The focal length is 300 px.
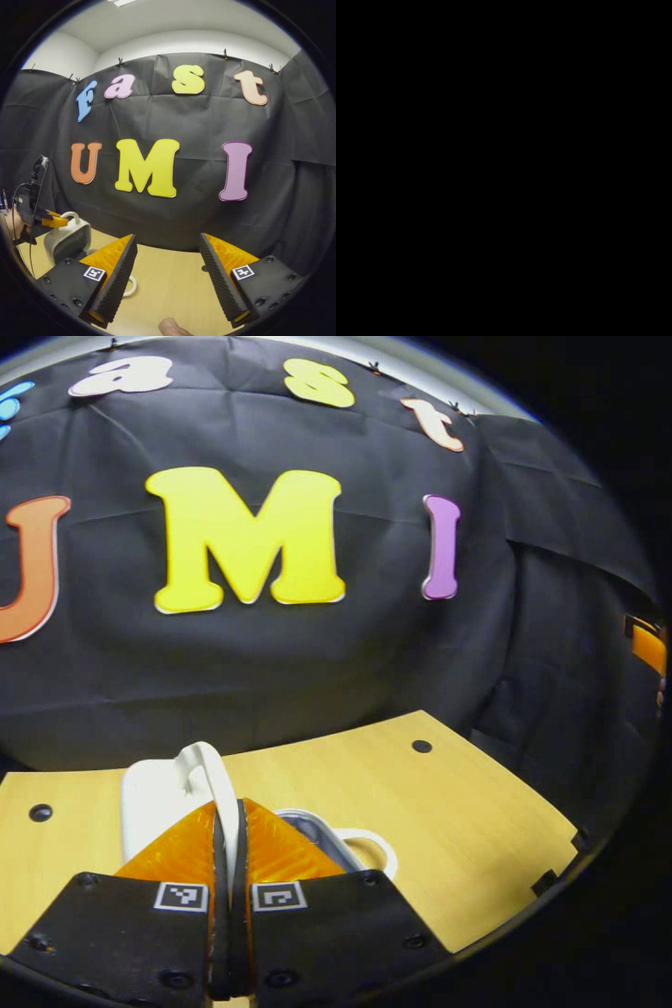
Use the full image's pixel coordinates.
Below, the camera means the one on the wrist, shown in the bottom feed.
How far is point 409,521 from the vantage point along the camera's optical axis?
56.7cm

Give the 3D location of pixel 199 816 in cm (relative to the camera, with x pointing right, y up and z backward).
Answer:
(-5.4, -7.3, -10.7)

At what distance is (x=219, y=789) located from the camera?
0.12m

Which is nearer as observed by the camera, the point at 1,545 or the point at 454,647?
the point at 1,545

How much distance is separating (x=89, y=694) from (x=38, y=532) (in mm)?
336

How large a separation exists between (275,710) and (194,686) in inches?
6.79

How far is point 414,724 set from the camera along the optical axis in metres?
0.77

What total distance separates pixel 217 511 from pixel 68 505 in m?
0.25

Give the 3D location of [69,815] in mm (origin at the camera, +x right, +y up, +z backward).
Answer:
(-420, -287, -293)

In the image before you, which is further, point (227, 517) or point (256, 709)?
point (256, 709)

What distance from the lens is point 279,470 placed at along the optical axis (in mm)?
404

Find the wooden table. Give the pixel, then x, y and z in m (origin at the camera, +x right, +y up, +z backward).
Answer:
(461,822), at (0.267, -0.303, -0.469)

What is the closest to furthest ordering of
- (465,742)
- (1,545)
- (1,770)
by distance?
(1,545)
(1,770)
(465,742)

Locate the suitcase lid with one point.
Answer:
(151, 798)

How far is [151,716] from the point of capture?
44.8 centimetres

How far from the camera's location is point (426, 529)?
59.6 centimetres

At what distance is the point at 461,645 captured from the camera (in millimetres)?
783

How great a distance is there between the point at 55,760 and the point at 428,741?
2.738ft

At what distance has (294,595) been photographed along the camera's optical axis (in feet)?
1.63
